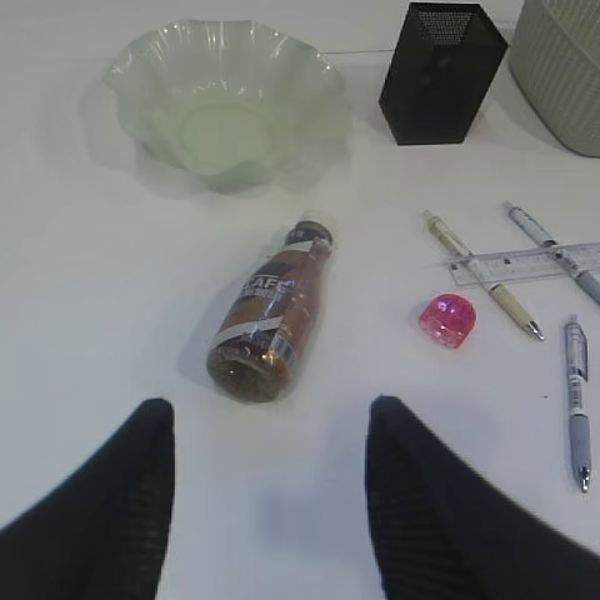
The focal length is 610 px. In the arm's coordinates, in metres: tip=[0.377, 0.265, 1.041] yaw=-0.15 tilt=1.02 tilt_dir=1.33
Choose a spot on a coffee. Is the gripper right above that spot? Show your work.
Coffee: pixel (270, 314)
Going straight down, the gripper lands: below the image
Offset right in the image ≈ 0.035 m
Offset up in the image ≈ 0.176 m
Image right, in the arm's axes = (cos(yaw), sin(yaw)) = (cos(-0.15), sin(-0.15)) = (0.989, -0.149)
Image up, in the arm's axes = (-sin(yaw), cos(yaw)) = (0.149, 0.989)
Move = offset right × image right + offset up × image up = 0.035 × (0.989, -0.149) + 0.176 × (0.149, 0.989) = (0.061, 0.169) m
New position = tip + move = (0.377, 0.265) + (0.061, 0.169) = (0.438, 0.434) m
Distance to move = √(0.061² + 0.169²) = 0.180 m
Lined up (within 0.02 m)? 0.180 ≥ 0.02, so no
